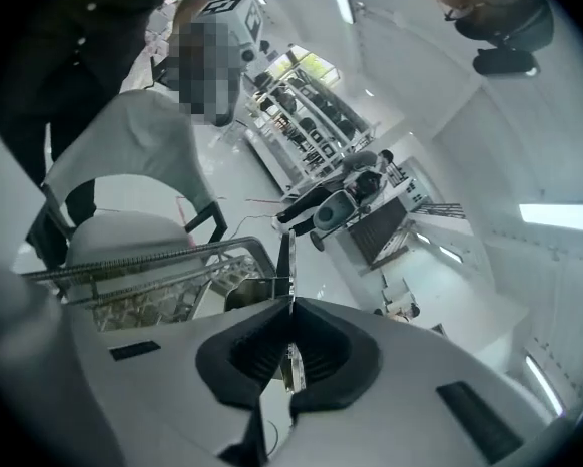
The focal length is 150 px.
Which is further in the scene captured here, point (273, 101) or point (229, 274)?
point (273, 101)

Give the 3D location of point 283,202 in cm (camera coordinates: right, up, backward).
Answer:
(-12.5, 50.1, -243.7)

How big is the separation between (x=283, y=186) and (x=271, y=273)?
7.024ft

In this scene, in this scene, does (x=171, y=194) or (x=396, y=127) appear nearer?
(x=171, y=194)

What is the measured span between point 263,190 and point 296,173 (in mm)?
1194

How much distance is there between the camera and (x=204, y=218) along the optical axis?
50.6 cm

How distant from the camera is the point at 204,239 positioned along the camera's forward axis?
1.131m

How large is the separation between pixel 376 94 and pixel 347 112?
869 millimetres

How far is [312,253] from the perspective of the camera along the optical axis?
243.7 centimetres

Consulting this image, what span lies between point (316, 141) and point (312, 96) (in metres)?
0.889

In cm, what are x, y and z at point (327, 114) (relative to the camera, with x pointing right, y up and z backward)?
(55.8, 186.3, -194.0)

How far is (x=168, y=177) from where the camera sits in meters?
0.427

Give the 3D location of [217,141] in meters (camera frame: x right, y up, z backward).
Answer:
(-1.090, 1.326, -1.863)

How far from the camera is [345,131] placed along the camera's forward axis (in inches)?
76.05

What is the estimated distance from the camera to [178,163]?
15.96 inches

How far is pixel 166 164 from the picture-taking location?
392 millimetres

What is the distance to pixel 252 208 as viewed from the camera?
175.8 cm

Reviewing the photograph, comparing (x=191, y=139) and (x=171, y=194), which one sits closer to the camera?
(x=191, y=139)

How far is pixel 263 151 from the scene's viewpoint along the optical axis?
2.622 metres

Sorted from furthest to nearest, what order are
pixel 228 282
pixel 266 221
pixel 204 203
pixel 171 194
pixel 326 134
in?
pixel 326 134 → pixel 266 221 → pixel 171 194 → pixel 204 203 → pixel 228 282

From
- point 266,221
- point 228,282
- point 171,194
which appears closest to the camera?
point 228,282

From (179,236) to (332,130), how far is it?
249.8 cm

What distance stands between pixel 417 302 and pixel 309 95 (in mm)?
5201
